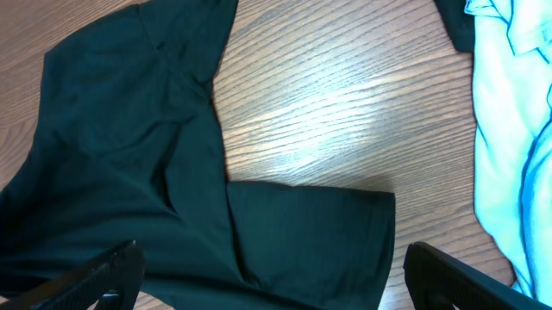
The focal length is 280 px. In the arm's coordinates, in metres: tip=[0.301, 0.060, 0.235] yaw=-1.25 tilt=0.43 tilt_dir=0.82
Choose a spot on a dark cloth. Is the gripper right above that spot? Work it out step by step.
Dark cloth: pixel (457, 20)
Going straight down, the gripper lands at: (318, 172)
Gap right in the image ≈ 0.140 m
Gap up in the image ≈ 0.164 m
Image right, in the arm's axes = (cos(yaw), sin(yaw)) = (cos(-1.25), sin(-1.25)) = (0.315, -0.949)
Image up, in the arm's axes = (-sin(yaw), cos(yaw)) = (0.949, 0.315)
Move = gap right * image right + gap up * image up = 0.140 * (0.315, -0.949) + 0.164 * (0.949, 0.315) = (0.200, -0.081) m
New position = tip + move = (0.301, 0.060) + (0.200, -0.081) = (0.501, -0.021) m
Distance to move = sqrt(0.200^2 + (-0.081)^2) = 0.216 m
Lined up (within 0.02 m)? 0.216 >= 0.02, so no
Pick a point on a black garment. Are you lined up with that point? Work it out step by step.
Black garment: pixel (254, 244)
Going straight down, the gripper lands at: (318, 172)
Gap right in the image ≈ -0.078 m
Gap up in the image ≈ -0.094 m
Image right, in the arm's axes = (cos(yaw), sin(yaw)) = (cos(-1.25), sin(-1.25)) = (0.315, -0.949)
Image up, in the arm's axes = (-sin(yaw), cos(yaw)) = (0.949, 0.315)
Move = gap right * image right + gap up * image up = -0.078 * (0.315, -0.949) + (-0.094) * (0.949, 0.315) = (-0.114, 0.044) m
New position = tip + move = (0.301, 0.060) + (-0.114, 0.044) = (0.187, 0.104) m
Distance to move = sqrt((-0.114)^2 + 0.044^2) = 0.122 m
Lined up (within 0.02 m)? 0.122 >= 0.02, so no
